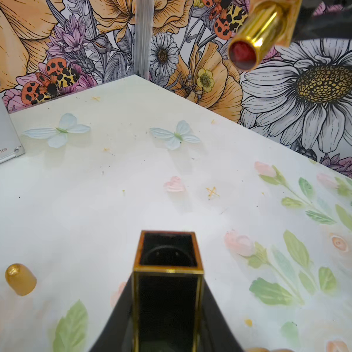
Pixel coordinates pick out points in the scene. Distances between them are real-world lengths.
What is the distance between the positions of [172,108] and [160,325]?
20.22 inches

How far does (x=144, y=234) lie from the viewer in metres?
0.079

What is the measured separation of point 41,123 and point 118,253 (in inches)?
12.54

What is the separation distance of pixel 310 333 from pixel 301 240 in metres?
0.116

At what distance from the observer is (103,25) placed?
20.49 inches

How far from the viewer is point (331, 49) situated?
41.7 cm

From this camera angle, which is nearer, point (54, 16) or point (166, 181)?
point (166, 181)

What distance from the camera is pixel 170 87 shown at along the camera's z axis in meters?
0.681

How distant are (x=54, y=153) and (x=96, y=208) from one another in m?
0.145

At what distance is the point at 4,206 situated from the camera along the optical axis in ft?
0.870

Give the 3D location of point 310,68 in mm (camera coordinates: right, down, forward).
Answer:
(301, -226, 451)

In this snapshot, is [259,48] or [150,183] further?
[150,183]

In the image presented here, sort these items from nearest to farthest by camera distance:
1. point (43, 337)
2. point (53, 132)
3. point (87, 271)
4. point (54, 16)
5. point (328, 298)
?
point (43, 337) → point (87, 271) → point (328, 298) → point (53, 132) → point (54, 16)

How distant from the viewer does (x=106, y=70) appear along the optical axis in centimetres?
60.1

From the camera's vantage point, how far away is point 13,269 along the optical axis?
0.607 feet

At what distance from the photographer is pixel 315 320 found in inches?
9.56

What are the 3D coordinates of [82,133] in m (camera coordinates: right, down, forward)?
(-0.194, -0.082, 0.399)

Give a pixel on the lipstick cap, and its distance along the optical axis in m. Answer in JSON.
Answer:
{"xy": [168, 285], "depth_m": 0.065}
